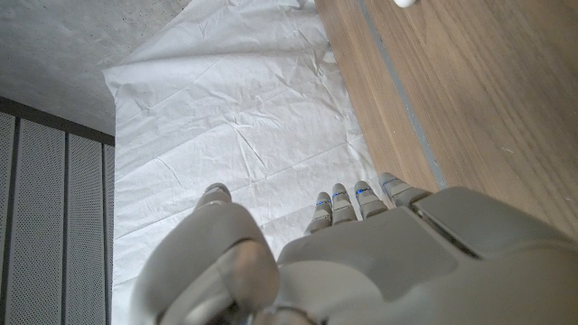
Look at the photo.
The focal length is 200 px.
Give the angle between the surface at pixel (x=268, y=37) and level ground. 87 degrees
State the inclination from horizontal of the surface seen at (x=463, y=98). 0 degrees
